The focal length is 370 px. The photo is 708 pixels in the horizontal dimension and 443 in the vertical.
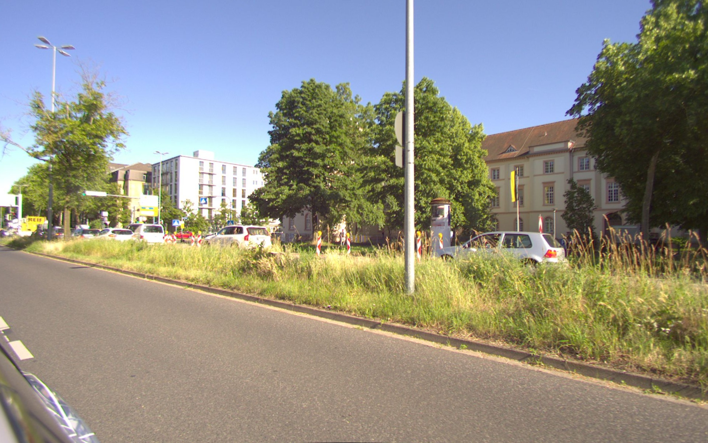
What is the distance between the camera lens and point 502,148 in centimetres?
5857

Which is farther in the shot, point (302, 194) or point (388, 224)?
point (388, 224)

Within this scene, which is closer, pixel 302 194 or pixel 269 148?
pixel 302 194

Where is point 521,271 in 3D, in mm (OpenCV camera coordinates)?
(2760, 799, 5854)

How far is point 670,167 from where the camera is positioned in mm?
20236

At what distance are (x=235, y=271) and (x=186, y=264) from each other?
266 cm

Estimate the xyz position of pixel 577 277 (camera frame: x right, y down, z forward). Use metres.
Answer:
(3.12, 0.75, 5.02)

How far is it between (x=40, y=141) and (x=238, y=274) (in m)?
19.5

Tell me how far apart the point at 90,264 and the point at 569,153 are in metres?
53.3

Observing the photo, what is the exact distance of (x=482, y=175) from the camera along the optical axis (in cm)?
4756

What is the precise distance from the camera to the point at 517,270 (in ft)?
19.5

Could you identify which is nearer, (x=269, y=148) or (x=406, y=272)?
(x=406, y=272)

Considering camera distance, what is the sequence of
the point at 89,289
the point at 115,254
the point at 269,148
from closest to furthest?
the point at 89,289 → the point at 115,254 → the point at 269,148

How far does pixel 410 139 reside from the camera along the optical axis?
6.06 meters

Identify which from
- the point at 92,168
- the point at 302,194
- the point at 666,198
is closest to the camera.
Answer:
the point at 666,198

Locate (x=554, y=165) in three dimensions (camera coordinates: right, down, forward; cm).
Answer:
(2795, -721, 4992)

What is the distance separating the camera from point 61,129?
21939 millimetres

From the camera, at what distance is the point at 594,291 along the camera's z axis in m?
4.62

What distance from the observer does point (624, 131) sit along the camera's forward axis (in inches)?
627

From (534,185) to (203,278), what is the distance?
172ft

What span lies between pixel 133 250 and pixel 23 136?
14.1m

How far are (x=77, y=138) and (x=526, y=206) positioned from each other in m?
52.3

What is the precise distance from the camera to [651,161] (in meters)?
17.2
